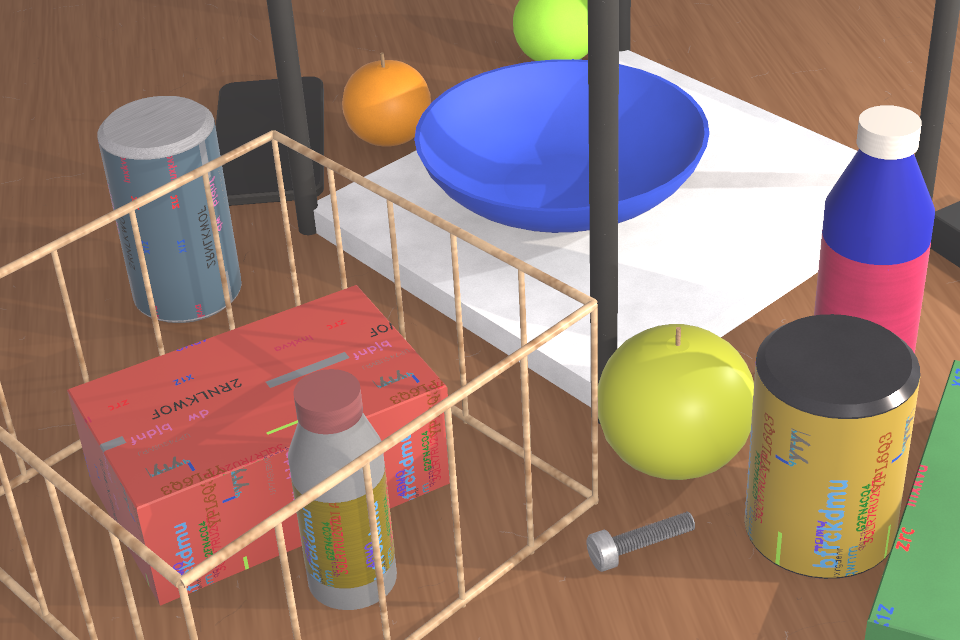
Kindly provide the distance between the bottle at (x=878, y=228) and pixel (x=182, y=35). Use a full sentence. distance from the bottle at (x=878, y=228) to pixel (x=182, y=35) is roughly 25.9 inches
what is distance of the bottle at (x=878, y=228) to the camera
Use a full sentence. The estimated depth of the bottle at (x=878, y=228) from the camera is 31.7 inches.
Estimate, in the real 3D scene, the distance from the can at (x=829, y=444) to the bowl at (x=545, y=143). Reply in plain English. Straight-line distance, the can at (x=829, y=444) to the bowl at (x=545, y=143): 15.8 inches.
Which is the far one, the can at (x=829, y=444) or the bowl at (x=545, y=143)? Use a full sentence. Between the can at (x=829, y=444) and the bowl at (x=545, y=143), the one lying at greater depth is the bowl.
